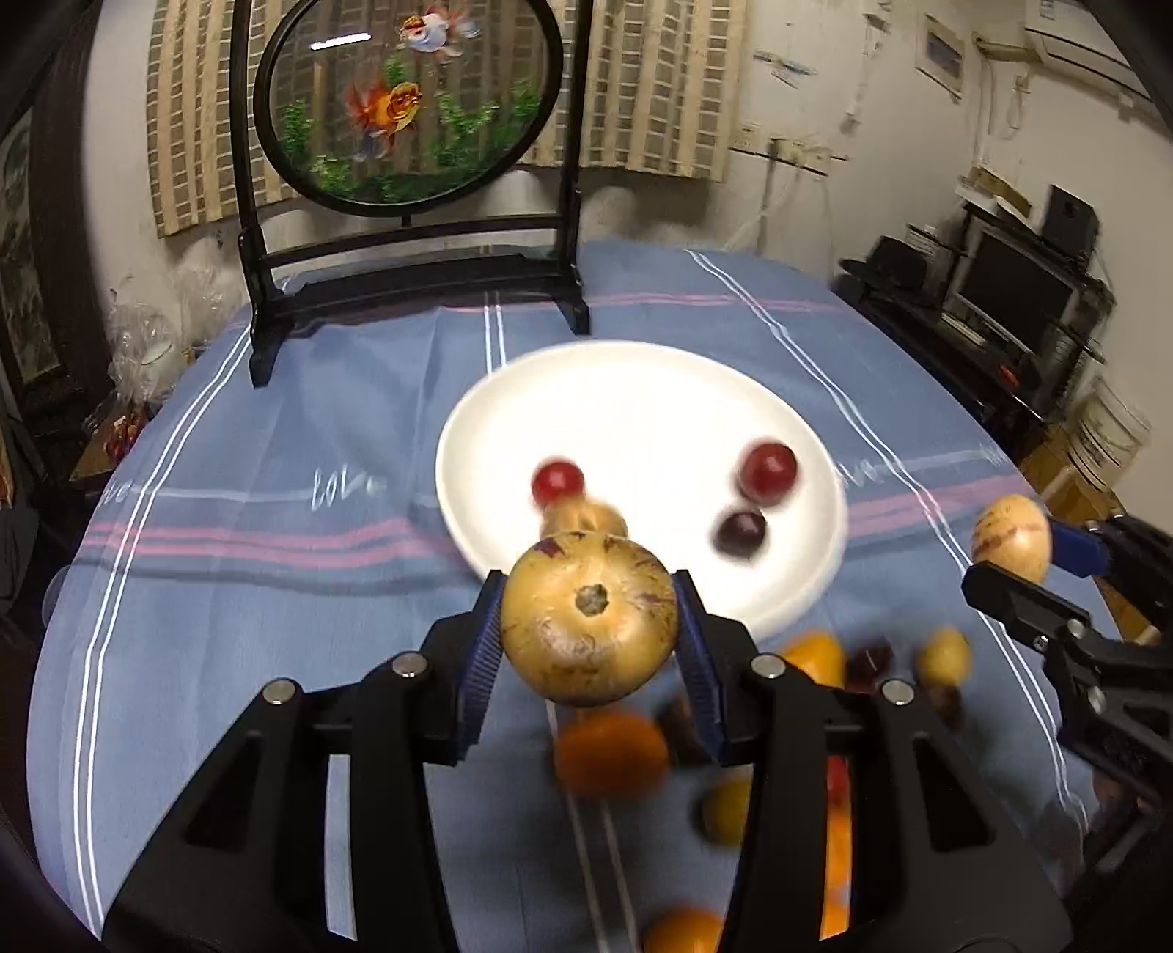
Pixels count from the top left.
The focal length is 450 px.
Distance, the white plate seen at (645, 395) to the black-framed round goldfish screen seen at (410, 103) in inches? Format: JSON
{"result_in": 14.0}
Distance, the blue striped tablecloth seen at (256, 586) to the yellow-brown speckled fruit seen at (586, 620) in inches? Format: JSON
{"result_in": 8.8}
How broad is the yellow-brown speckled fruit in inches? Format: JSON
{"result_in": 1.6}
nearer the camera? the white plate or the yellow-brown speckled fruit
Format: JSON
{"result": "yellow-brown speckled fruit"}
